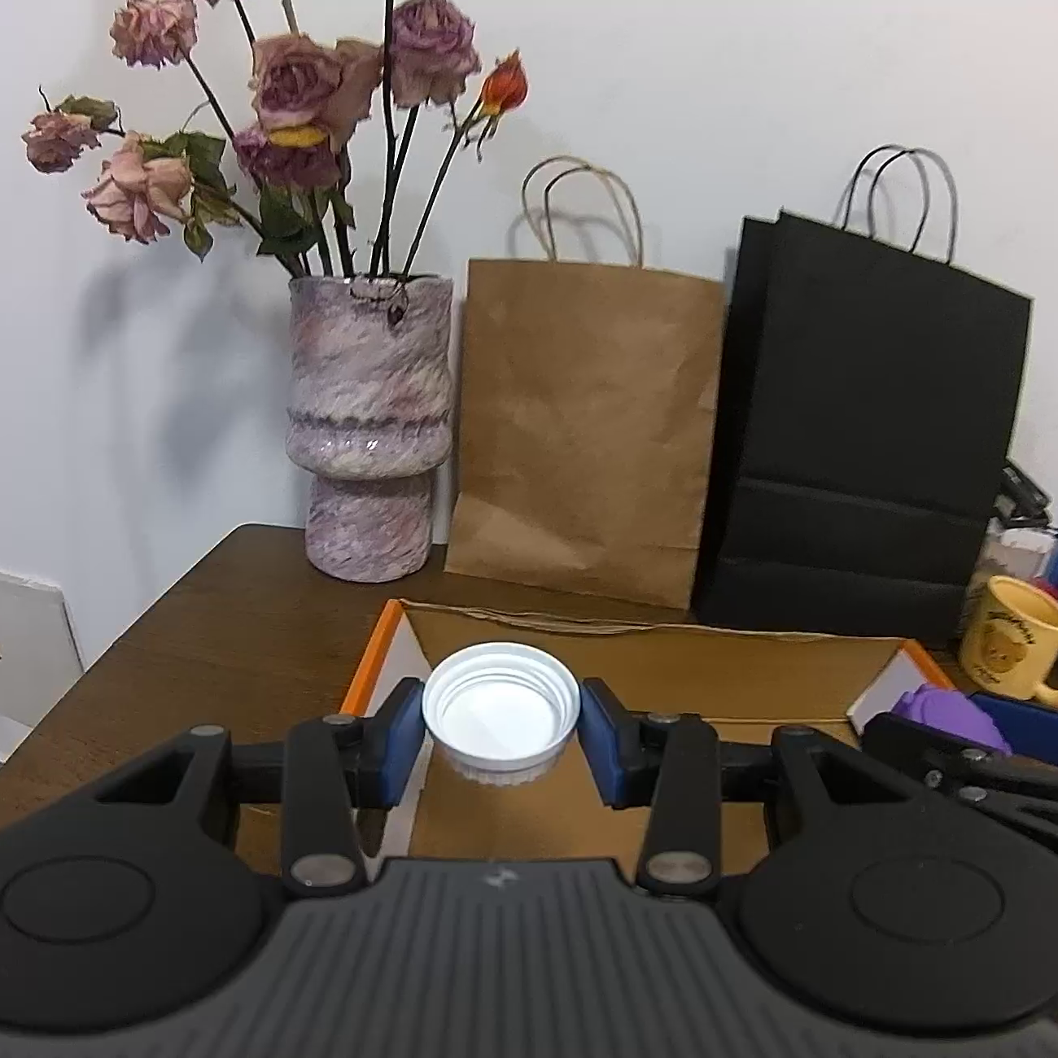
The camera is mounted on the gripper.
The brown paper bag @ column 590, row 369: how wide in cm? No need to be exact. Answer in a sentence. -> My estimate is 20 centimeters.
Which one is less deep in the scene, the brown paper bag @ column 590, row 369 or the small white cap? Tell me briefly. -> Looks like the small white cap.
Estimate the distance that separates the black paper bag @ column 871, row 380 and the brown paper bag @ column 590, row 369. (in cm) No need to be exact. Answer in a sentence. -> They're about 22 centimeters apart.
